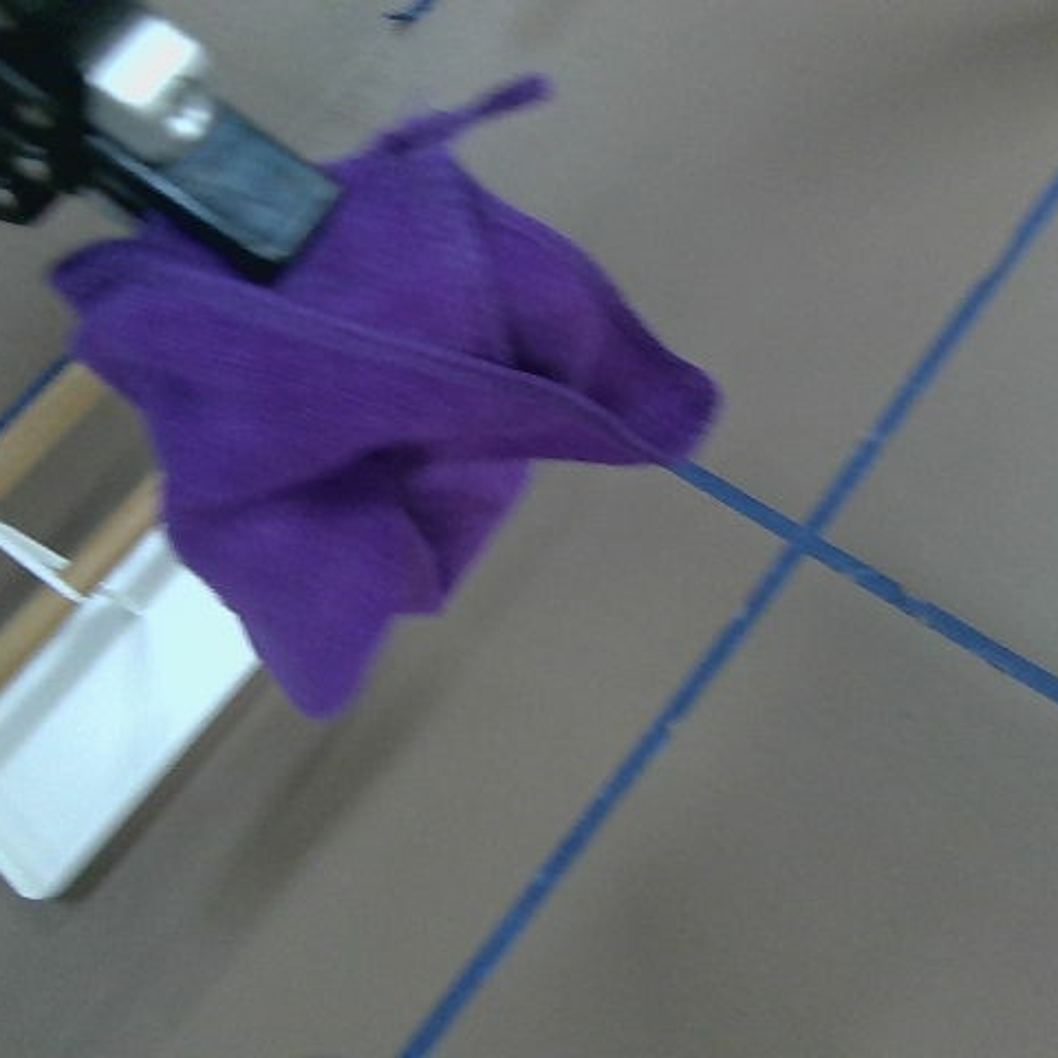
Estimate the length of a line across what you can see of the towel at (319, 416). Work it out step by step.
Physical size ~ 11.3 cm
Opposite edges: (164, 504), (594, 262)
Apparent size = sqrt((594 - 164)**2 + (504 - 262)**2) = 493 px
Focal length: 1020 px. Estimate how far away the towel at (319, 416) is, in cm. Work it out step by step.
Distance from the camera = focal length * physical size / apparent size = 1020 * 11.3 / 493 = 23.4 cm
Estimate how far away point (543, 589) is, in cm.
47.2
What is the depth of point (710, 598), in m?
0.458
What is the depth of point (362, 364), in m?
0.217
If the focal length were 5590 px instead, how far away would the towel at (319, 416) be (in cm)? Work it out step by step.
Distance from the camera = focal length * physical size / apparent size = 5590 * 11.3 / 493 = 128.1 cm
